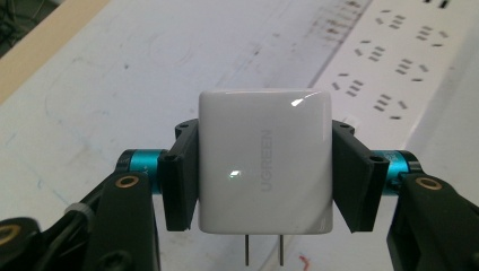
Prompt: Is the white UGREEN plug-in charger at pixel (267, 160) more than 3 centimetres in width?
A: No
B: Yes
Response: B

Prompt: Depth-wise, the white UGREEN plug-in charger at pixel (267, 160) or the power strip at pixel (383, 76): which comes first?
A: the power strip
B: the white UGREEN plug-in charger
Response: B

